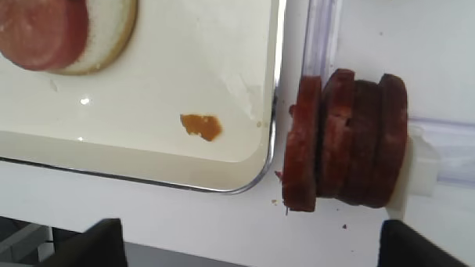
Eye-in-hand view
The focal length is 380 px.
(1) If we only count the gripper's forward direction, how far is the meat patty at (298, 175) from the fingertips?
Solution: 3.5 centimetres.
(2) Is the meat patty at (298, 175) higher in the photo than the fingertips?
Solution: Yes.
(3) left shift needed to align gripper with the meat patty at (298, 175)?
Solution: No.
